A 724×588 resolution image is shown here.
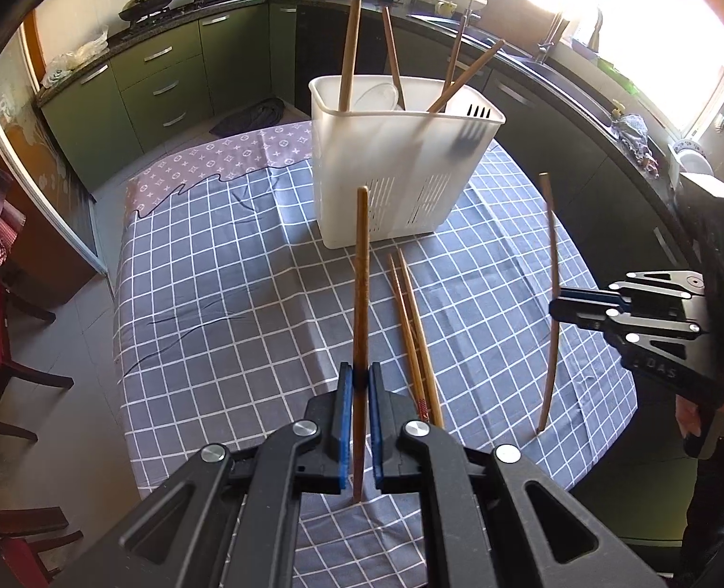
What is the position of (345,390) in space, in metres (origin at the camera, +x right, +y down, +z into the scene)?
(-0.006, 0.035, 0.100)

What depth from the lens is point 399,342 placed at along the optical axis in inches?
10.20

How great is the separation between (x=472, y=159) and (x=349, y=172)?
0.346 feet

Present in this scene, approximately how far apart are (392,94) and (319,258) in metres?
0.168

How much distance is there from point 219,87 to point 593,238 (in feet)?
6.192

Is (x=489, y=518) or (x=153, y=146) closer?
(x=489, y=518)

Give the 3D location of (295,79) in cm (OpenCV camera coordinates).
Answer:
(-35.9, -118.2, 125.6)

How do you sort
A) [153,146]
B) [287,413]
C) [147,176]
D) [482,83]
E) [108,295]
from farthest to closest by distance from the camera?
[153,146], [108,295], [482,83], [147,176], [287,413]

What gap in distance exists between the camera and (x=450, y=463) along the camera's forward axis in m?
0.063

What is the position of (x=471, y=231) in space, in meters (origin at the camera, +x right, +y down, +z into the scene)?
(0.131, -0.076, 0.328)

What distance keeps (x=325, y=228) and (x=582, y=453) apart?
37.7cm

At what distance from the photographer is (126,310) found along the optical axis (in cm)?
23.2

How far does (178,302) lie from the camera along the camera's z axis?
0.806ft

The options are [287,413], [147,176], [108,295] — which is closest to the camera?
[287,413]

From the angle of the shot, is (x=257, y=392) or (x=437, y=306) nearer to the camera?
(x=257, y=392)

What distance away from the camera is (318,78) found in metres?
0.168

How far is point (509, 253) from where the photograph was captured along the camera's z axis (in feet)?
1.051

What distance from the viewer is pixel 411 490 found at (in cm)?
6.6

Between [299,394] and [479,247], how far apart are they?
24.9 centimetres

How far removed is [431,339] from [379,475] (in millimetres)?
206

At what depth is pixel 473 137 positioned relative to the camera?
188 millimetres

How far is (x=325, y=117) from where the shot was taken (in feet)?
0.501
